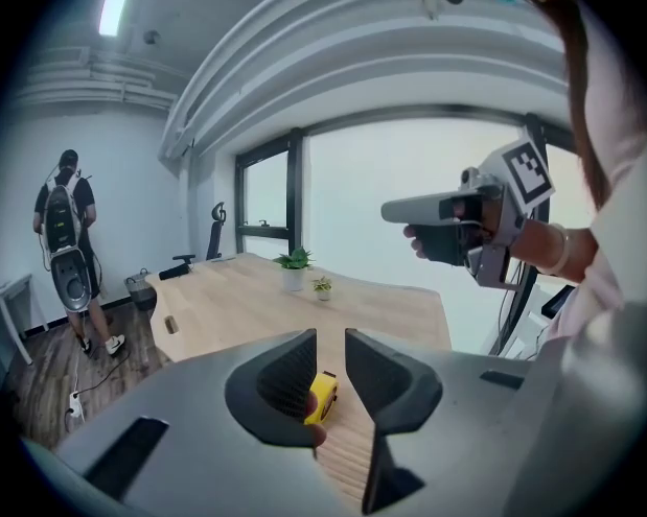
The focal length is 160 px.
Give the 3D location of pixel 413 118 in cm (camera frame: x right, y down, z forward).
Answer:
(58.2, -91.5, 72.8)

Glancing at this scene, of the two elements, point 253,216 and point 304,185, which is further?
point 253,216

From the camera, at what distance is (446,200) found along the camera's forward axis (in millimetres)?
118

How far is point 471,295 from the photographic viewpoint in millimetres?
740

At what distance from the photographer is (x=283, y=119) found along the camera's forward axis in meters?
0.935

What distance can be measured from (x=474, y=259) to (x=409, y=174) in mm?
971

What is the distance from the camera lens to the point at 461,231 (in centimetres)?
15.2

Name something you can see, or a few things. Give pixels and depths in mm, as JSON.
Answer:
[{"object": "tape measure", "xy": [322, 398], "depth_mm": 168}]

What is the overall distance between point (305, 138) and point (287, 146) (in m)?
0.171

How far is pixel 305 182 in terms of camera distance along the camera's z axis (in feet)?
4.071

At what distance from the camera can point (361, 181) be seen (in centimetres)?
101.3

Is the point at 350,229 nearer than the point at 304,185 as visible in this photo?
Yes

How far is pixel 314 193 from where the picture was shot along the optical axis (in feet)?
4.038

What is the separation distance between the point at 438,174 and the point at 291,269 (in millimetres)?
998

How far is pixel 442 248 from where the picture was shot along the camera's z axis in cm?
17.2

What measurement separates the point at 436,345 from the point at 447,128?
1177 millimetres

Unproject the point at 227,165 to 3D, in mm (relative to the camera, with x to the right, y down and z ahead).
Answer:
(-1108, -1060, 1488)

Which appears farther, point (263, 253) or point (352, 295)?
point (263, 253)
